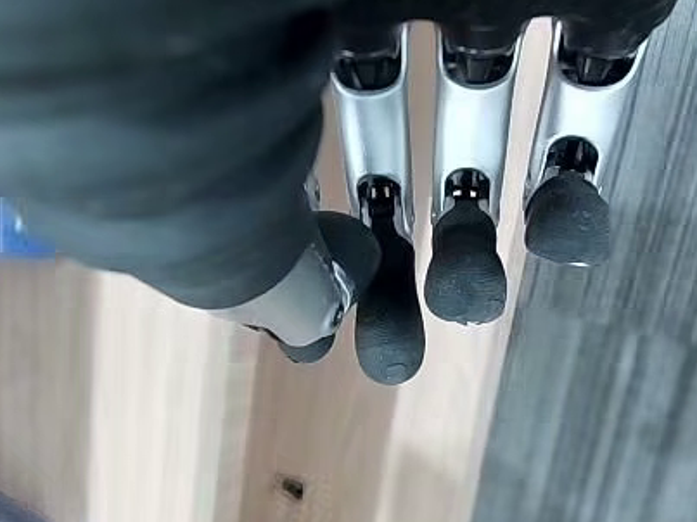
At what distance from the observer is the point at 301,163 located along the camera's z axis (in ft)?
0.208

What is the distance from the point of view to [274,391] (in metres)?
0.767

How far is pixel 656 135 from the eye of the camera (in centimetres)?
58.4

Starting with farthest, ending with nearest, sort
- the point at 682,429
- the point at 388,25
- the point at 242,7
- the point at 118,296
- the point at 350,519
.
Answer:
the point at 350,519
the point at 682,429
the point at 118,296
the point at 388,25
the point at 242,7

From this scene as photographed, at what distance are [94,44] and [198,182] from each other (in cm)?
1.5

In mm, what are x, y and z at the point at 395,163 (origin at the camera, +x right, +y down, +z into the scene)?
(11, -23, 133)

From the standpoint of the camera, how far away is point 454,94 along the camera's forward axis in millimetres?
125

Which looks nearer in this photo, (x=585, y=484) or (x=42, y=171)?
(x=42, y=171)

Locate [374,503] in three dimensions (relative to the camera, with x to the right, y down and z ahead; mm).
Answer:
(34, 318, 684)

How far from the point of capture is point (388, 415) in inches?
26.57

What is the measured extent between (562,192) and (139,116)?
10.5 centimetres

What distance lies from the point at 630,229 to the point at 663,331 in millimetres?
117

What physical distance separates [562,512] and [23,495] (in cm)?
56.9

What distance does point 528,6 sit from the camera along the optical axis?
2.94 inches

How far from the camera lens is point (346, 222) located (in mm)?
112

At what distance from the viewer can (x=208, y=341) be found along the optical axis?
0.878 ft

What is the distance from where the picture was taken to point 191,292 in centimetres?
6.8

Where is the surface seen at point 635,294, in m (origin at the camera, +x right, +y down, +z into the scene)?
(0.318, 0.038, 0.592)

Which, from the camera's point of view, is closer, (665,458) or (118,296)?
(118,296)

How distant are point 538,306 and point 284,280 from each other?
61.9 centimetres

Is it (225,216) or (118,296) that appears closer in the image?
(225,216)

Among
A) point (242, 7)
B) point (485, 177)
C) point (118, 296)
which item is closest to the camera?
point (242, 7)

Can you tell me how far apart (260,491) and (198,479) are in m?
0.556
